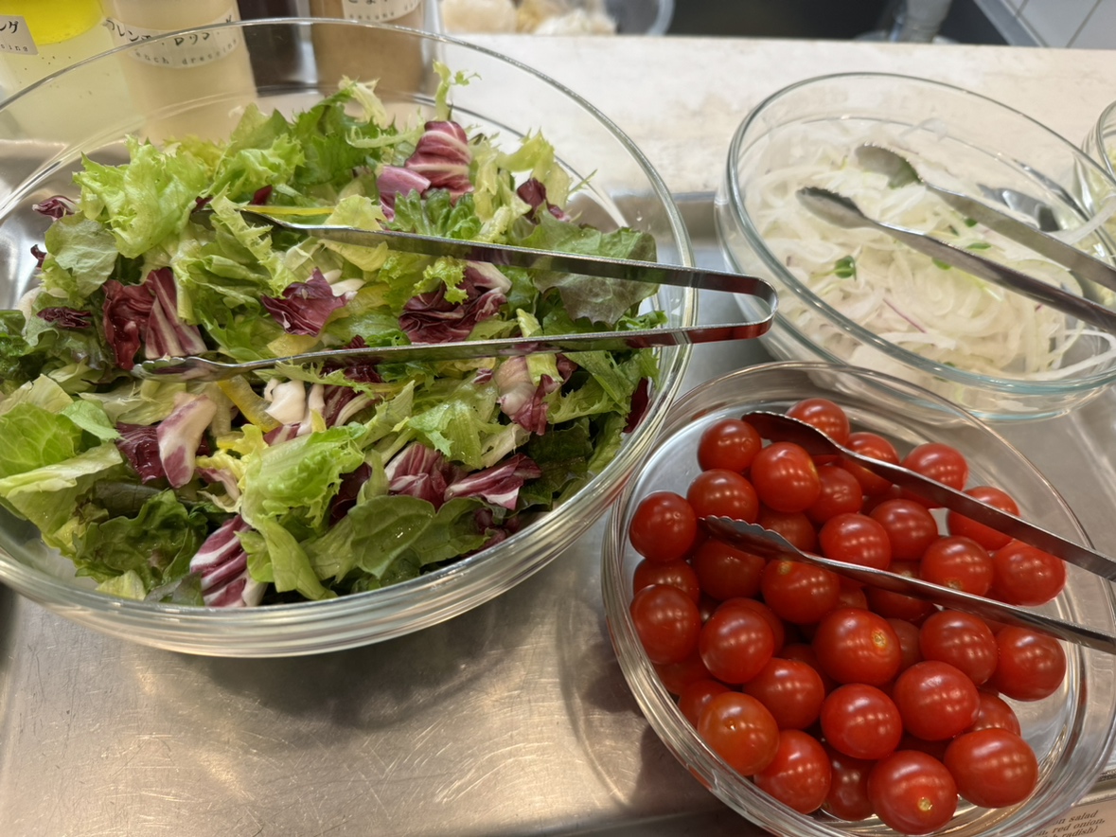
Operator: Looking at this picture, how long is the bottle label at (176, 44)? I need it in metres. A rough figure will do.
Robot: Around 0.05 meters long.
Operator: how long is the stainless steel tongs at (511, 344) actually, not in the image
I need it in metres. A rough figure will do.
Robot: Estimated 0.20 meters.
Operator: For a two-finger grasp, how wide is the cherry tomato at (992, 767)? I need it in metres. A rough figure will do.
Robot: About 0.02 meters across.
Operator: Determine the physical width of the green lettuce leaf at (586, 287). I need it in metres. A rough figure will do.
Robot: Around 0.04 meters across.
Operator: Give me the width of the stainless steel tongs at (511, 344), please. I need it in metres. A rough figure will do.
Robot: It's about 0.03 meters across.
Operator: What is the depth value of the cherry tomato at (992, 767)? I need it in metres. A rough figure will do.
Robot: That's 0.30 meters.
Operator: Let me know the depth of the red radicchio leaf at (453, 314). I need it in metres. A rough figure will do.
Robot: It's roughly 0.33 meters from the lens.
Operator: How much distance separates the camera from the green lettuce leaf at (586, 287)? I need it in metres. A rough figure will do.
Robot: It's roughly 0.33 meters from the lens.
